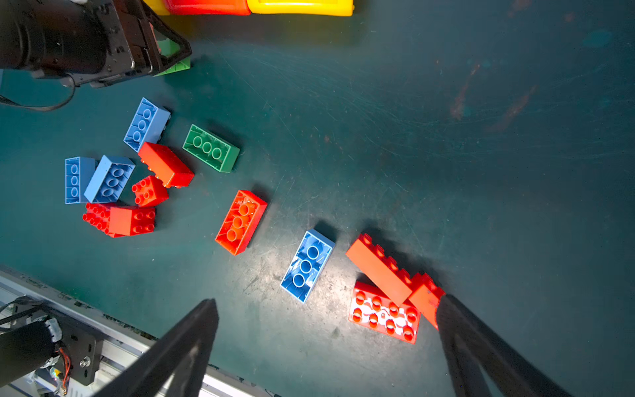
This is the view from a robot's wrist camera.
Is 40 mm forward too far, in the sense that the gripper's fingertips would go past the long red brick seen at (378, 268)? Answer yes or no. Answer: no
Is the straight-line distance from the robot's fingertips to the blue brick seen at (307, 266) more than 90 mm? Answer yes or no. Answer: yes
in this photo, which way does the blue brick seen at (307, 266) have to slide to end up at the small red brick seen at (426, 299): right or left? Answer: right
If the gripper heads right from where it is now, is it moving toward the long red brick seen at (378, 268)? Answer yes or no. Answer: yes
